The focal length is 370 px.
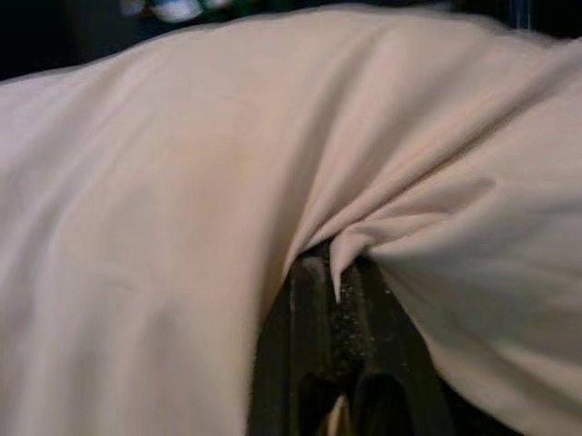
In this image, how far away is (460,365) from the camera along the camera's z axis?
0.102m

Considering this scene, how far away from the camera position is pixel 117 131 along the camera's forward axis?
13.7 cm

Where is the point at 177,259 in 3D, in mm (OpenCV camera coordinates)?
(-30, 12, 94)

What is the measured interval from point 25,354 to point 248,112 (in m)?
0.099

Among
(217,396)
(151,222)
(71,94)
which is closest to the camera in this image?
(217,396)

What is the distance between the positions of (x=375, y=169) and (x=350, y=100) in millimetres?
26

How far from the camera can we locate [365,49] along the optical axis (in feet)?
0.398

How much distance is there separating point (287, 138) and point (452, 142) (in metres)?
0.045

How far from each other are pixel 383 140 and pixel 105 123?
0.371 ft

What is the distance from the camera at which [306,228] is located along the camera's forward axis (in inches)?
3.60

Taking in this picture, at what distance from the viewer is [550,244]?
75 millimetres

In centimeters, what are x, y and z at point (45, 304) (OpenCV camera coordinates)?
(-7.5, 2.8, 11.0)

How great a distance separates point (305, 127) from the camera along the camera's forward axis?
10.7 centimetres

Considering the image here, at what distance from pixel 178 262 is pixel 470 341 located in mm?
81

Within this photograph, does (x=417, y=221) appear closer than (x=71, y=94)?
Yes

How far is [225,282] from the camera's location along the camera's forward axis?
0.086 m

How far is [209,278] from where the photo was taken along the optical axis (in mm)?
88

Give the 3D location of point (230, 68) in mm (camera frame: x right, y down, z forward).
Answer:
(-24, -56, 139)

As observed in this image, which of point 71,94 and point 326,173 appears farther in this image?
point 71,94

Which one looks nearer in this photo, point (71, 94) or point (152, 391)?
point (152, 391)

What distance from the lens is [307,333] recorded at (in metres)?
0.069

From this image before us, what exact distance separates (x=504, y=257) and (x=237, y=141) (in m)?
0.077

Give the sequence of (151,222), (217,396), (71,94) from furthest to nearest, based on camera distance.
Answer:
1. (71,94)
2. (151,222)
3. (217,396)
